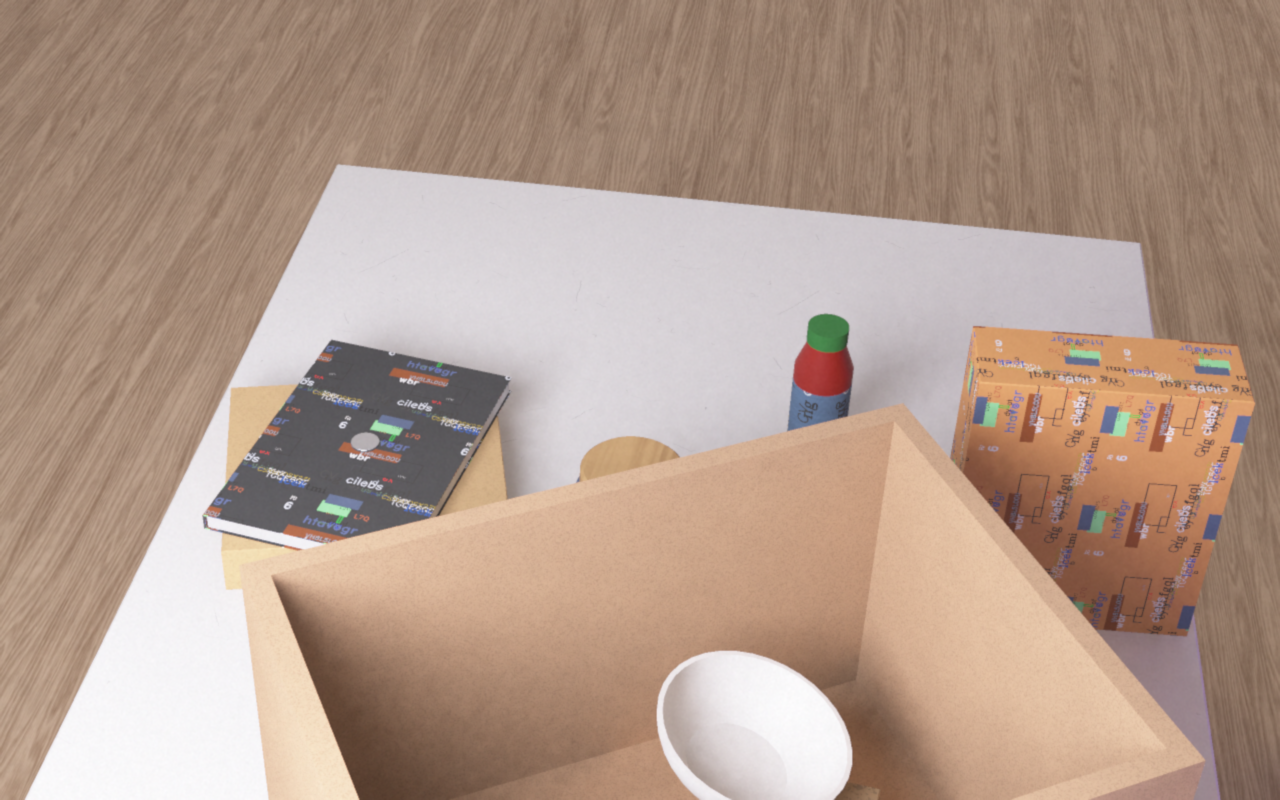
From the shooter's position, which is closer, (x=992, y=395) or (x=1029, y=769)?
(x=1029, y=769)

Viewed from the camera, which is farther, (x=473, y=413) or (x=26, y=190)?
(x=26, y=190)

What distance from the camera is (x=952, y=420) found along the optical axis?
4.911ft

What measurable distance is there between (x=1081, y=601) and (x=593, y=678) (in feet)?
1.166

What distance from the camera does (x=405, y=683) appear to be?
1102 millimetres

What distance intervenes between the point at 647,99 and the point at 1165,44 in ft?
3.098

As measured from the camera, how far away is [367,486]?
133.5 centimetres

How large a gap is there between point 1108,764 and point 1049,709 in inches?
2.12

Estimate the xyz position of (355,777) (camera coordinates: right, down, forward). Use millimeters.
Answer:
(-167, 221, 1132)

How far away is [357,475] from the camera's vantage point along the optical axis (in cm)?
134.4

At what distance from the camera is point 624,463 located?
50.03 inches

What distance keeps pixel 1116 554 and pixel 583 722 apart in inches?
14.69

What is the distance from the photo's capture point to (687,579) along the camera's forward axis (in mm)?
1146

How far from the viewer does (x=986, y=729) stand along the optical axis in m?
1.112

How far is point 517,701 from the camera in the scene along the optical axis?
1.149m

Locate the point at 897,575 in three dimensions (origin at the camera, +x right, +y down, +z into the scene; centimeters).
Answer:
(15.7, 10.7, 117.8)

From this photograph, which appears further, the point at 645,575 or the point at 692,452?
the point at 692,452

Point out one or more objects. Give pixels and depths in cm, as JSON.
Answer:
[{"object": "bottle", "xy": [822, 374], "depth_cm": 139.2}, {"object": "bowl", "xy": [751, 730], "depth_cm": 113.5}]
